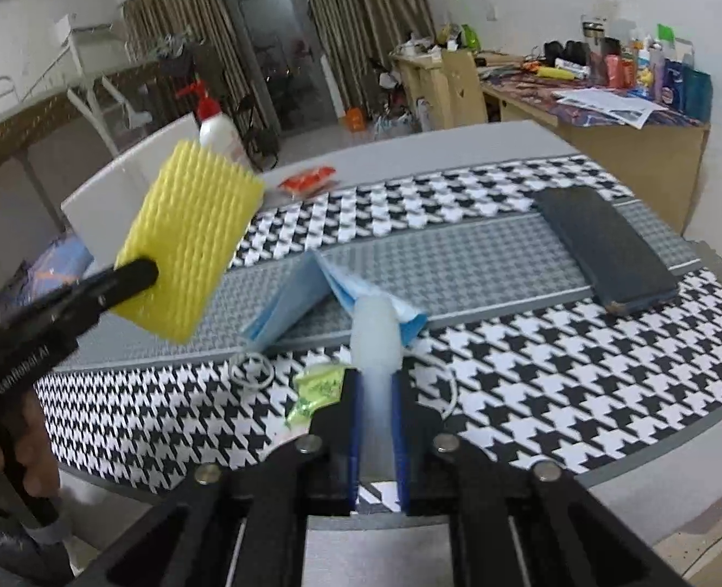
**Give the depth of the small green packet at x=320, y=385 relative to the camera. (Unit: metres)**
I'd estimate 0.180 m.

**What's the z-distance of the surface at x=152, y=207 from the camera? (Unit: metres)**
I'd estimate 0.160 m.

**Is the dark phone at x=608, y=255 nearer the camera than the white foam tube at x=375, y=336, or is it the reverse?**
The white foam tube, it seems.

